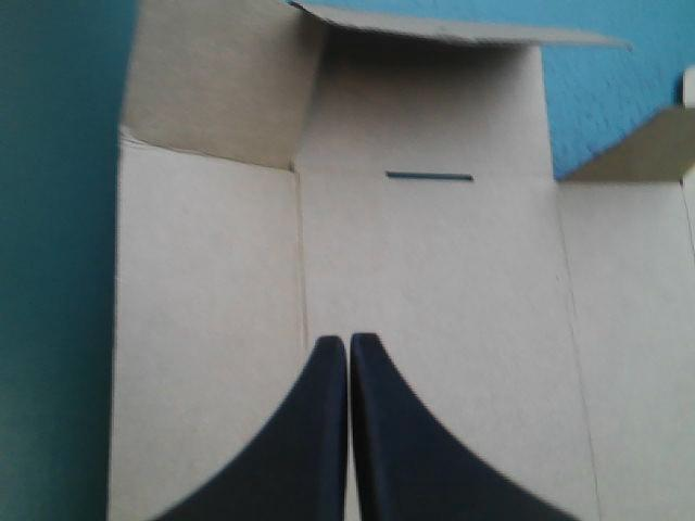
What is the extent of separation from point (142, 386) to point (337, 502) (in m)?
0.253

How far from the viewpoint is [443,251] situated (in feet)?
1.213

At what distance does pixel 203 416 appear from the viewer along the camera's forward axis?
0.981 ft

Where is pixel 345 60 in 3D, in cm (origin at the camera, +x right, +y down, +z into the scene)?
(0.2, -12.3, 38.0)

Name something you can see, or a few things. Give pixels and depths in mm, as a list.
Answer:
- brown box (434,282): 363 mm

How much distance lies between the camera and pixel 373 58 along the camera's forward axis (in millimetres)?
386

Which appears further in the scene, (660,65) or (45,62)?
(660,65)

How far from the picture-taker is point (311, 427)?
0.263ft

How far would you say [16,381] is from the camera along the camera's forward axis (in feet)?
0.937

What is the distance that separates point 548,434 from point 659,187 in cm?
21.6

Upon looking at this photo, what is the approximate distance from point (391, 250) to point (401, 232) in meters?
0.015

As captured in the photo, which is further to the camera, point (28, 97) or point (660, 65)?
point (660, 65)

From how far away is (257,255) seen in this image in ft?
1.093

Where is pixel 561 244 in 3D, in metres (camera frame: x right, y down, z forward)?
(0.160, 0.008, 0.396)

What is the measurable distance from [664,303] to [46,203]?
42.7 cm

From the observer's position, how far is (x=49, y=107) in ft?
1.059

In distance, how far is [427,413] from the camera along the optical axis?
85 mm
